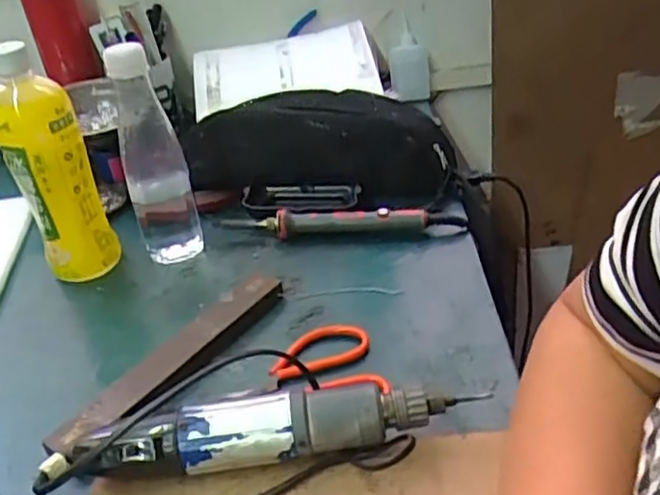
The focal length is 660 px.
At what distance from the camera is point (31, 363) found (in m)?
0.52

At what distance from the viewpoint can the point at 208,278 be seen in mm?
581

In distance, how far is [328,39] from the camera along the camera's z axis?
2.281 feet

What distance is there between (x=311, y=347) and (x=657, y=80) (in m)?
0.57

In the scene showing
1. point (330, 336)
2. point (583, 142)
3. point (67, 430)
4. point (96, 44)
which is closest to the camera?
point (67, 430)

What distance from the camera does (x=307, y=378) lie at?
460mm

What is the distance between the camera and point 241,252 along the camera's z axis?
23.77 inches

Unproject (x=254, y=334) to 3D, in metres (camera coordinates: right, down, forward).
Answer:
(-0.057, 0.066, 0.503)

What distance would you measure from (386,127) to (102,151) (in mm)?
298

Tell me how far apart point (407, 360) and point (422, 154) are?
23.1cm

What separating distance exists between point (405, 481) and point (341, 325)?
0.479ft

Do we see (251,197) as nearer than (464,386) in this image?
No

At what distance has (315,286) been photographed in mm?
549

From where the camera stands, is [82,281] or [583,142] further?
[583,142]

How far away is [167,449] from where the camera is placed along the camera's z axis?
0.39 m

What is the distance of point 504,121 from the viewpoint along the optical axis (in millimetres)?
797

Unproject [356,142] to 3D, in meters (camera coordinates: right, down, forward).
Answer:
(0.025, -0.099, 0.627)

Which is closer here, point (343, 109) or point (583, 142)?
point (343, 109)

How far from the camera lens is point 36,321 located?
55.1cm

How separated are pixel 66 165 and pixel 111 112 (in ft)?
0.67

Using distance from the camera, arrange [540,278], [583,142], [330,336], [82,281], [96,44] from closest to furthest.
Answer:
[330,336] < [82,281] < [96,44] < [583,142] < [540,278]

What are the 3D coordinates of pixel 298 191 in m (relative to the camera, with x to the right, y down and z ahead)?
(-0.030, -0.054, 0.633)
